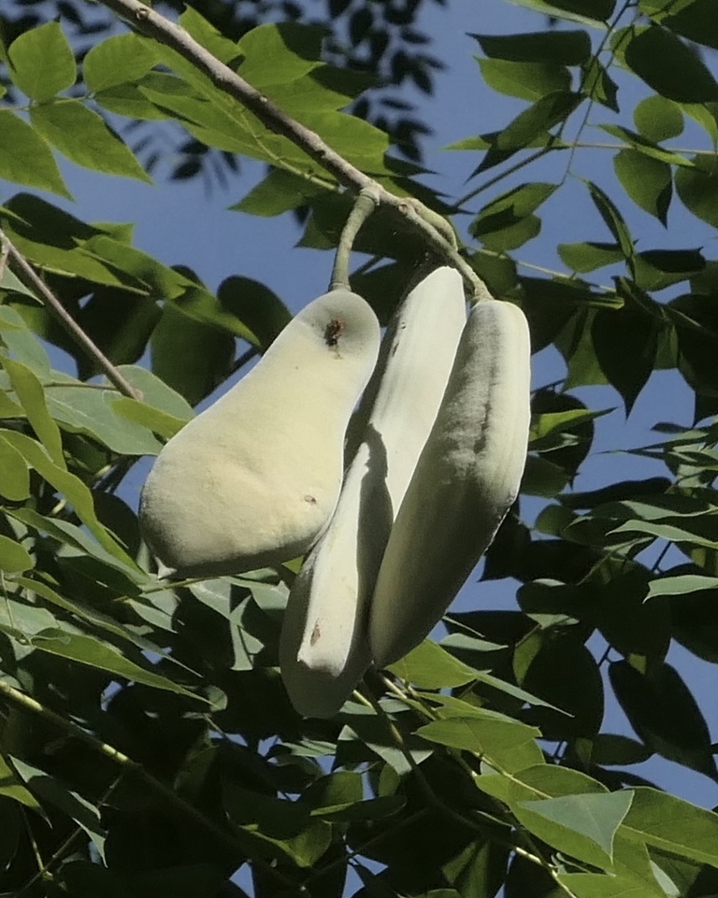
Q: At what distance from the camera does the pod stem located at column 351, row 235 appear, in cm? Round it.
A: 61 cm
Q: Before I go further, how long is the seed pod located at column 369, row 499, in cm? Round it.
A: 14 cm
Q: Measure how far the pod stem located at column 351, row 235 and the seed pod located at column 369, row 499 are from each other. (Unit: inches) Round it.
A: 3 in
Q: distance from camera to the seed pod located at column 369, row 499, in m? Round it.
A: 0.60 m
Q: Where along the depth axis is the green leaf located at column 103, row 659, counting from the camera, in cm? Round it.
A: 67 cm
